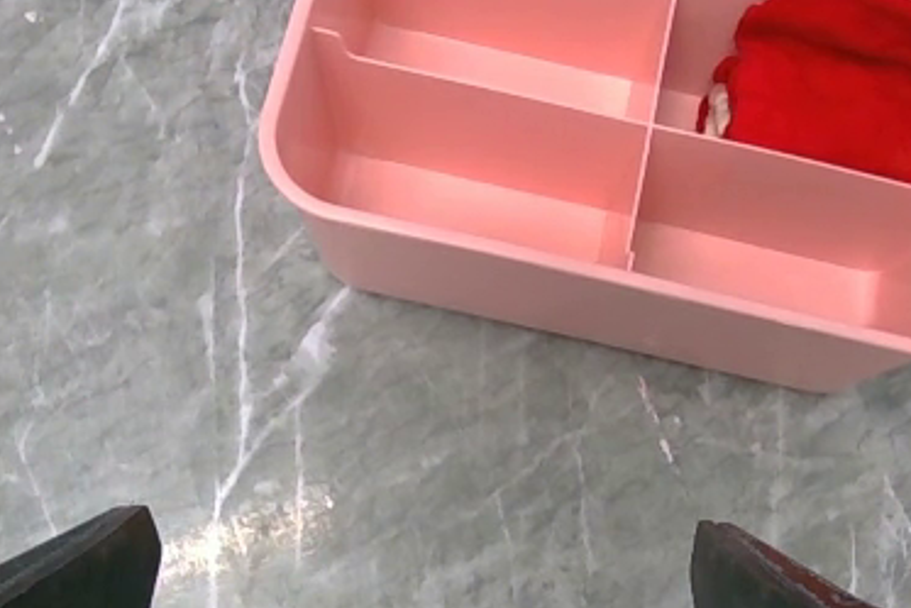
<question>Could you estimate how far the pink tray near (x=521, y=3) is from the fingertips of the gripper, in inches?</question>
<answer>10.7 in</answer>
